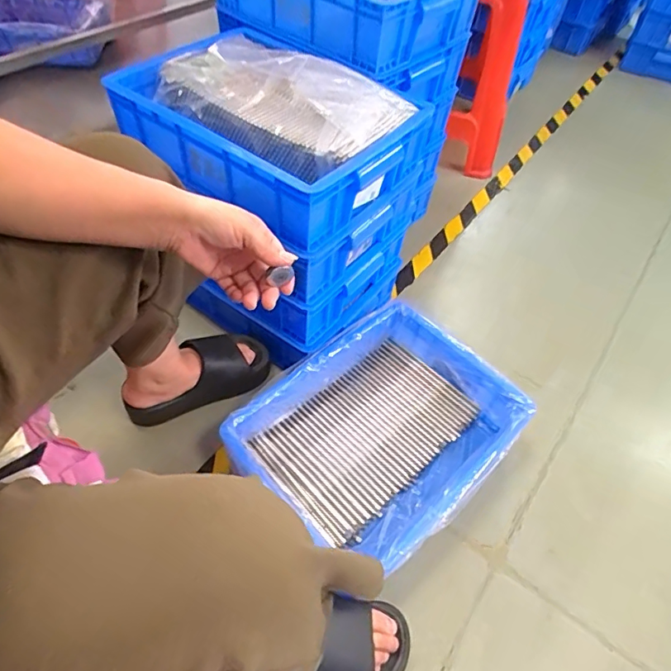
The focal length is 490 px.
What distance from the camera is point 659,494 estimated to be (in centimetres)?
81.4

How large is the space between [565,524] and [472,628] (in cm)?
22.1

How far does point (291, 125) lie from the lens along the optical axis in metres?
0.739

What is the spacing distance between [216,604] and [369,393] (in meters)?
0.617

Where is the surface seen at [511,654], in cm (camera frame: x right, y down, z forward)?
(23.8, 42.9, 65.9)

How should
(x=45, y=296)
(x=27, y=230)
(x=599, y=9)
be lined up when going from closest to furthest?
(x=27, y=230) → (x=45, y=296) → (x=599, y=9)

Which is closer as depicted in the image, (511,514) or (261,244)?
(261,244)

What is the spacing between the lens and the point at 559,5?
1568 millimetres

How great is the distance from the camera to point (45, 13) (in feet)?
4.974

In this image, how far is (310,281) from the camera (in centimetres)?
71.3

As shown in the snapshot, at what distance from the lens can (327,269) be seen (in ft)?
2.406

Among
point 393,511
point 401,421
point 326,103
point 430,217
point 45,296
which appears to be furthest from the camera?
point 430,217

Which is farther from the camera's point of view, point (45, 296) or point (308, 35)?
point (308, 35)

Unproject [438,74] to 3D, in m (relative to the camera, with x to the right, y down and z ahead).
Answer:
(0.189, -0.480, 0.901)

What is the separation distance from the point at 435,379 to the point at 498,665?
1.400 ft

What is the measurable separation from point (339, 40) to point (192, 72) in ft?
0.787

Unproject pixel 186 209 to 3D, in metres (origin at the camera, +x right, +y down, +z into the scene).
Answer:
(-0.136, -0.115, 0.445)

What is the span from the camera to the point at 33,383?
1.622 feet

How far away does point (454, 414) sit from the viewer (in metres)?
0.838

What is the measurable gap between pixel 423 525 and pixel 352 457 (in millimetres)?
179

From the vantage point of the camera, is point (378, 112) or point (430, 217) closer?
point (378, 112)

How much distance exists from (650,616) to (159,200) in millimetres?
829

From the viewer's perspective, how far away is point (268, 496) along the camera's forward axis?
30.2cm
